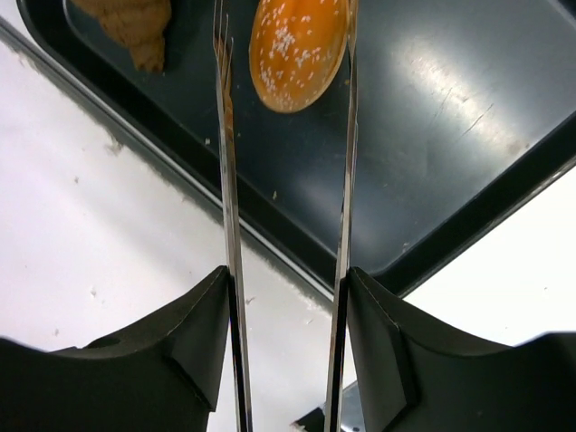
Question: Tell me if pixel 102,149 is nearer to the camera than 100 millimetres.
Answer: No

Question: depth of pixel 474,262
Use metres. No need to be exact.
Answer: Maybe 0.26 metres.

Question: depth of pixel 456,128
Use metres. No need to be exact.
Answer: 0.23 metres.

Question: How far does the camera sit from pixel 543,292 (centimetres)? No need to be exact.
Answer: 26 centimetres, roughly.

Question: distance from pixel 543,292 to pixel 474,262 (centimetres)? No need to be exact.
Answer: About 6 centimetres.

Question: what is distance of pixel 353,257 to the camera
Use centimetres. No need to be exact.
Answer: About 28 centimetres.

